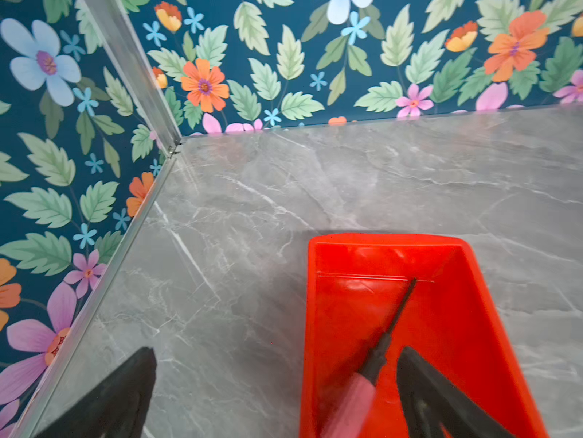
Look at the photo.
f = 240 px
Could you tell me how far apart the bin located at [472, 322] and the screwdriver located at [377, 360] really are? No need to be exact. Reply in plain English. Answer: The distance from the bin located at [472, 322] to the screwdriver located at [377, 360] is 75 millimetres.
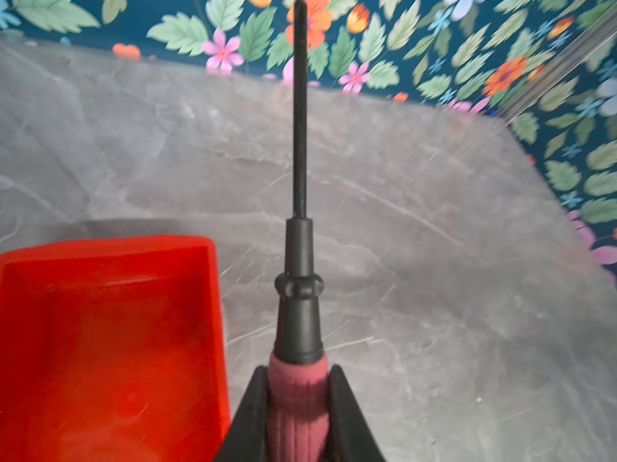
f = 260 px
Could you tell me how far apart the screwdriver located at [300, 320] and the surface at [309, 390] really are? No need to be exact. Reply in plain English. Answer: The distance from the screwdriver located at [300, 320] to the surface at [309, 390] is 18 millimetres.
